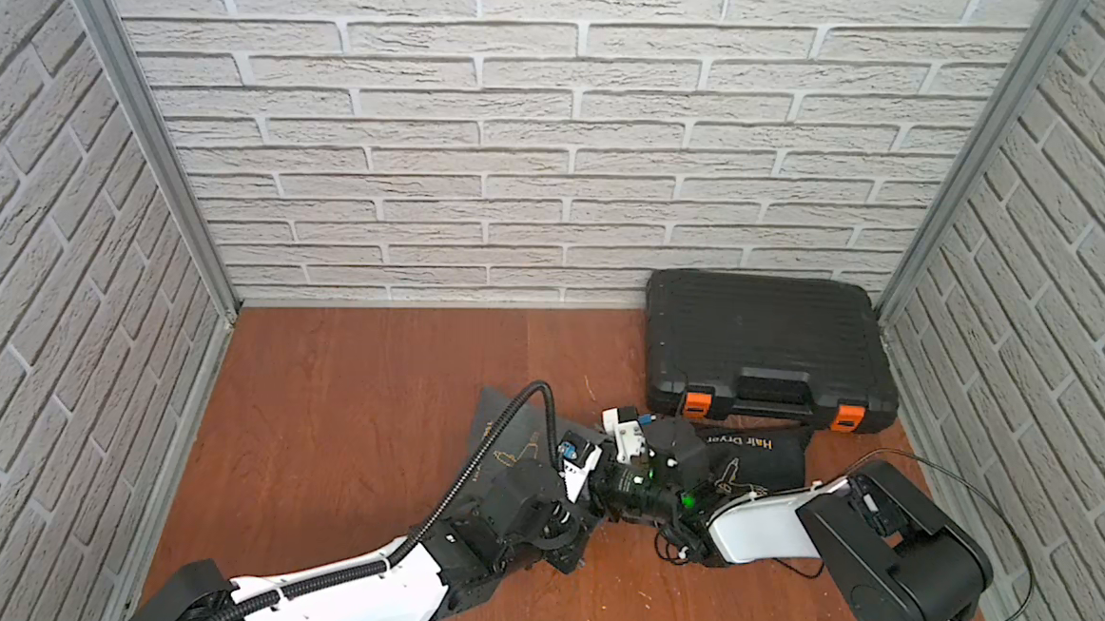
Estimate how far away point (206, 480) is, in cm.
101.4
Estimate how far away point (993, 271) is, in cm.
98.9
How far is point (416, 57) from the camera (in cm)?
92.4
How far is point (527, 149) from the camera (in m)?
1.033
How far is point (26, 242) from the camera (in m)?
0.753
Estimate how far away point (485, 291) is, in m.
1.243
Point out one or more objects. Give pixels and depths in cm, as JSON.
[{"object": "black plastic tool case", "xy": [821, 336], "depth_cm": 112.5}]
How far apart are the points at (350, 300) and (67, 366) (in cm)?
51.0
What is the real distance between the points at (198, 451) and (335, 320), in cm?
31.8
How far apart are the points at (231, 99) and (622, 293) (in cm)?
69.1
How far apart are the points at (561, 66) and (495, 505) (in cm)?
62.1
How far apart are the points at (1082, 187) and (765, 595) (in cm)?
63.4
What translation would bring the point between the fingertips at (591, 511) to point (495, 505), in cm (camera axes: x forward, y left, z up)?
-20.1, 10.8, 4.5
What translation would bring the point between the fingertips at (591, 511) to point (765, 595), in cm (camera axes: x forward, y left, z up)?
6.6, -23.5, -12.4
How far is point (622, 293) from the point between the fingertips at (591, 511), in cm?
51.8
